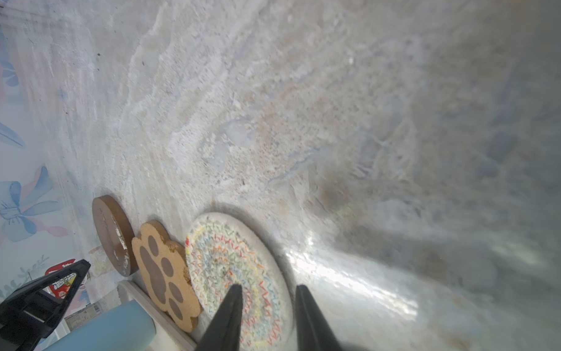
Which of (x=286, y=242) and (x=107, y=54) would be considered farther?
(x=107, y=54)

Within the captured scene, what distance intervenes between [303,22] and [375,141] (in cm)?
5.5

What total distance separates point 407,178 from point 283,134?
57 mm

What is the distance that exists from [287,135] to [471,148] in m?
0.069

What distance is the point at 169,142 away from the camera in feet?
0.525

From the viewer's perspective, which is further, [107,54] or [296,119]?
[107,54]

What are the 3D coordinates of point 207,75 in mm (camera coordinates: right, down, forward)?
(-44, -56, 123)

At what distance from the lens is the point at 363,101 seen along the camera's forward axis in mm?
84

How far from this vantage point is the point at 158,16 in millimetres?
133

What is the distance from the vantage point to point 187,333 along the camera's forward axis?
232mm

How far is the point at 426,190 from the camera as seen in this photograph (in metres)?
0.080

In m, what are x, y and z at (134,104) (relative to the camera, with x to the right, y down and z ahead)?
(-0.128, -0.058, 0.175)

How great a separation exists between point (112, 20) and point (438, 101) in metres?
0.231

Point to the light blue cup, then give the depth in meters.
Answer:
(106, 332), 0.242 meters

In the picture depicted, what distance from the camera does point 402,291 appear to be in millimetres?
93

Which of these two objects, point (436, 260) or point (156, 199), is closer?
point (436, 260)

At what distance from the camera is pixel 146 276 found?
0.792 ft

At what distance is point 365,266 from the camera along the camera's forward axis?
0.099 meters
